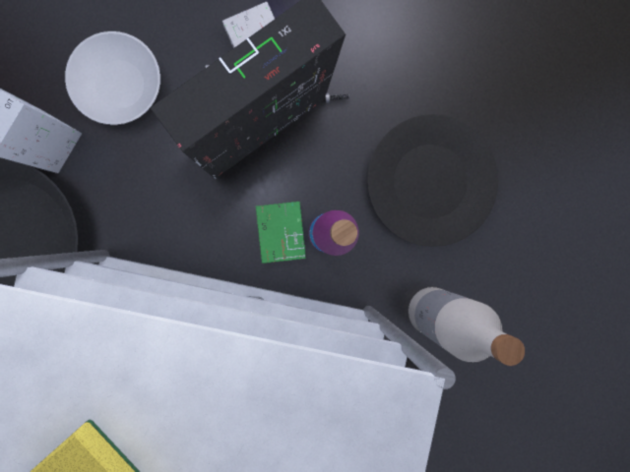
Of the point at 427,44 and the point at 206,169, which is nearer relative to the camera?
the point at 206,169

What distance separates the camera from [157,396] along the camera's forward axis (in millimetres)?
452

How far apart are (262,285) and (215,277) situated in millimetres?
74

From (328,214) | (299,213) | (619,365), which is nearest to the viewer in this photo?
(328,214)

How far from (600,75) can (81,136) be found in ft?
2.715

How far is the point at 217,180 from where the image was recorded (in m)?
0.857

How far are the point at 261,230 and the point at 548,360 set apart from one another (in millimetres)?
506

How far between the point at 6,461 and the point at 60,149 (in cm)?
49.0

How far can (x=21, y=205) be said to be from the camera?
83.5 cm

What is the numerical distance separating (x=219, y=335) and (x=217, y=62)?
11.43 inches

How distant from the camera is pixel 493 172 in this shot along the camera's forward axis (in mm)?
865

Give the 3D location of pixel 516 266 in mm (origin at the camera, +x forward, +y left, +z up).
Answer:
(887, -323, -50)

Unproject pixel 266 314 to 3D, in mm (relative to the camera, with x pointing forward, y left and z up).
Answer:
(719, 63, -102)

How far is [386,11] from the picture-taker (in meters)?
0.873

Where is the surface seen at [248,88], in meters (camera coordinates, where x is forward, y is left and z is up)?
(0.578, 0.069, 0.154)

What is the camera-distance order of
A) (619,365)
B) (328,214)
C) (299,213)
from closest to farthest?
(328,214) < (299,213) < (619,365)

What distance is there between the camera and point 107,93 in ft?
2.764

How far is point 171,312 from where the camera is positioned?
58.2 centimetres

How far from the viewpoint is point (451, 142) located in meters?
0.871

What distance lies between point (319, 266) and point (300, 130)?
0.709ft

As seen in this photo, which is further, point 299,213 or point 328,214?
point 299,213

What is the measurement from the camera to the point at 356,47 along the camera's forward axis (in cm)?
87.0
